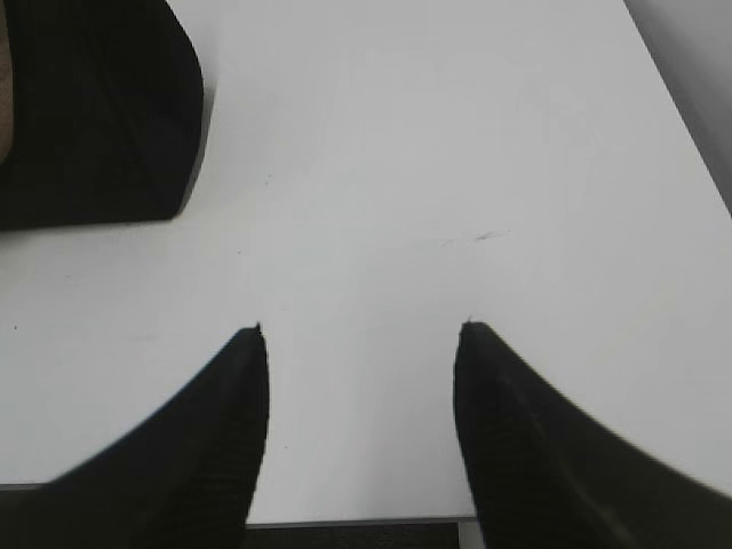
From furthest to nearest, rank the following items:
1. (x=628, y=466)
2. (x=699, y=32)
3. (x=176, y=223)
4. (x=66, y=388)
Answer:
(x=699, y=32) → (x=176, y=223) → (x=66, y=388) → (x=628, y=466)

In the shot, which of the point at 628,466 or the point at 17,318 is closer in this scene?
the point at 628,466

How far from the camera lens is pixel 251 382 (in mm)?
102

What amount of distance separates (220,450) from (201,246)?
333 mm

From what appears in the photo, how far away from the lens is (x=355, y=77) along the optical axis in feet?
1.61

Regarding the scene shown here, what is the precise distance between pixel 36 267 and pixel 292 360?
7.90 inches

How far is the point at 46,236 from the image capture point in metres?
0.41

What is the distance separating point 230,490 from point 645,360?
1.028 ft

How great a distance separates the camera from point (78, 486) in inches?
2.58

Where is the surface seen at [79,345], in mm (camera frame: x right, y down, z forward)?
(-185, 59, 362)

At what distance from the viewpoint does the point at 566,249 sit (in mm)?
383

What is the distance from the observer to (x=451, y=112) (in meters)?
0.46

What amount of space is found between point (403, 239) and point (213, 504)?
1.054ft

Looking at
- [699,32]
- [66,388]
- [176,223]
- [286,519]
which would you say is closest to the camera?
[286,519]

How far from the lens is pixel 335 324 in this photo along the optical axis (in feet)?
1.18

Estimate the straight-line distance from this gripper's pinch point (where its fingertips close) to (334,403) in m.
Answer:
0.22

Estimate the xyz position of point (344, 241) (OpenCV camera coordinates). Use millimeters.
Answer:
(-17, -8, 396)

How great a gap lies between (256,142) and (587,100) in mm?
271

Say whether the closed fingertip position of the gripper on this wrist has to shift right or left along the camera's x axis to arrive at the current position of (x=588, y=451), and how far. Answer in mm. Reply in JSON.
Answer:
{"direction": "right", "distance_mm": 30}

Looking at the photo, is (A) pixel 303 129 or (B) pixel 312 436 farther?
(A) pixel 303 129

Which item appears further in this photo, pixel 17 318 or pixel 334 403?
pixel 17 318

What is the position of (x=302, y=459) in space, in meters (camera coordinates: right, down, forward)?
(-0.037, 0.115, 0.316)

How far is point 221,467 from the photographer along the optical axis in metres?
0.08

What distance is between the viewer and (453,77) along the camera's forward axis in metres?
0.48

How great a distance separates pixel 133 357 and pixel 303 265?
12.2cm

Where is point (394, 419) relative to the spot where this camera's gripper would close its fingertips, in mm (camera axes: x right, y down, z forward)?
(16, 71, 205)

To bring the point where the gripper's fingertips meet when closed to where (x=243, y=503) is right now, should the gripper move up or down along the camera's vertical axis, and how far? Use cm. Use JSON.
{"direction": "down", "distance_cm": 1.9}
